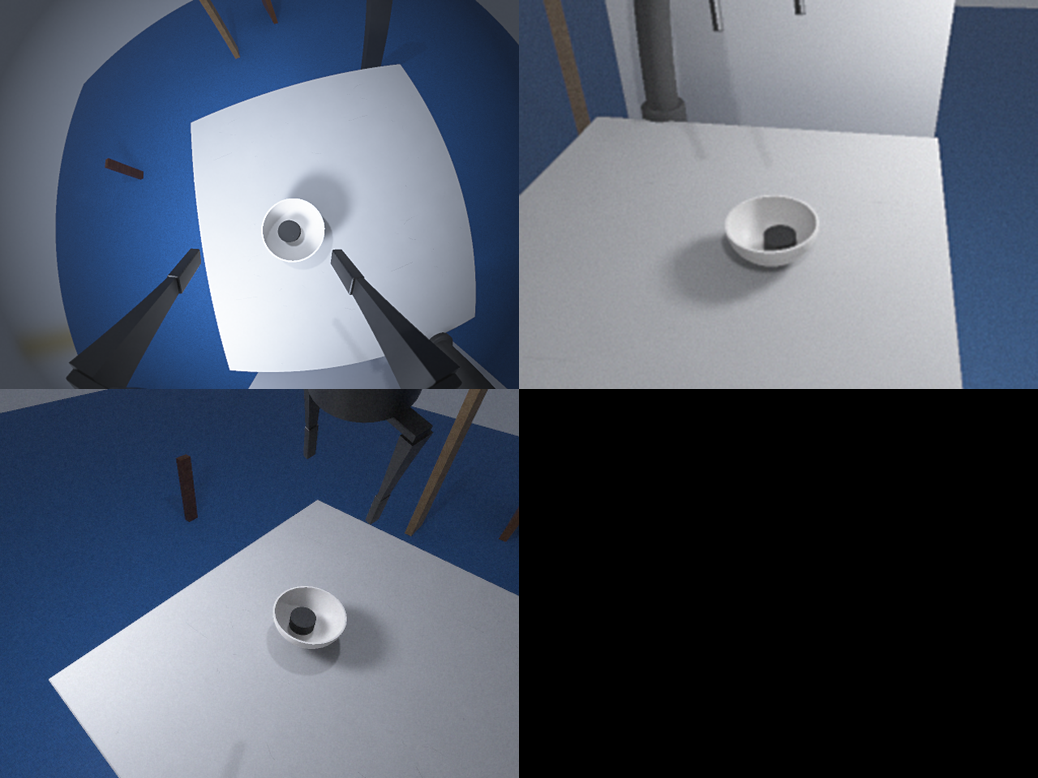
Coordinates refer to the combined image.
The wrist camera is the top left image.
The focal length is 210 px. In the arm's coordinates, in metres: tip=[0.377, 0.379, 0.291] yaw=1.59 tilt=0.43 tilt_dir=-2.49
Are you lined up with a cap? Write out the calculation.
Cap: at (289, 231)
Spot straight below the gripper: (303, 241)
Offset right in the picture ≈ -0.028 m
Offset up in the picture ≈ 0.024 m
Picture right, in the arm's axes = (cos(yaw), sin(yaw)) = (cos(1.59), sin(1.59)) = (-0.019, 1.000)
Picture up, in the arm's axes = (-sin(yaw), cos(yaw)) = (-1.000, -0.019)
Move = offset right × picture right + offset up × picture up = -0.028 × (-0.019, 1.000) + 0.024 × (-1.000, -0.019) = (-0.023, -0.028) m
Target = tip + move = (0.377, 0.379) + (-0.023, -0.028) = (0.354, 0.351) m
Length of the move = √((-0.023)² + (-0.028)²) = 0.036 m
Lined up (within 0.02 m)? 0.036 ≥ 0.02, so no
